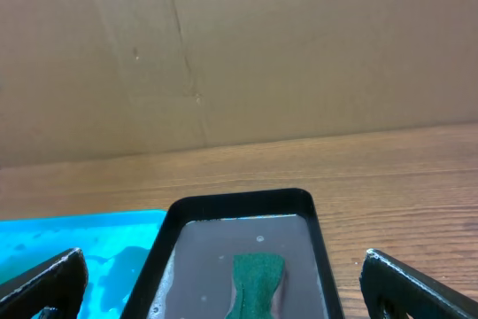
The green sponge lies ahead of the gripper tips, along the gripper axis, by 5.7 inches.
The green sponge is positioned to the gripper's right.
